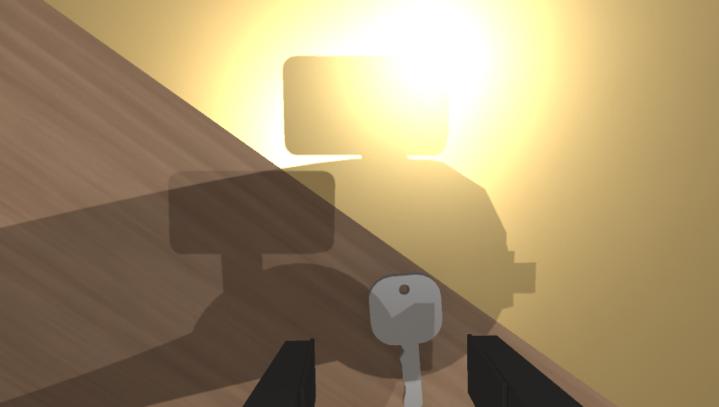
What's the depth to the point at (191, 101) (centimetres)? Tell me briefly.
17.6 centimeters or so.
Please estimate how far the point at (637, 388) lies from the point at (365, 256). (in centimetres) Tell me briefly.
Straight line: 12.1 centimeters.
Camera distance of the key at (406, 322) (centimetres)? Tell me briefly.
18.6 centimeters from the camera.
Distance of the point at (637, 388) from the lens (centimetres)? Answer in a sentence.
It's roughly 19.5 centimeters from the lens.
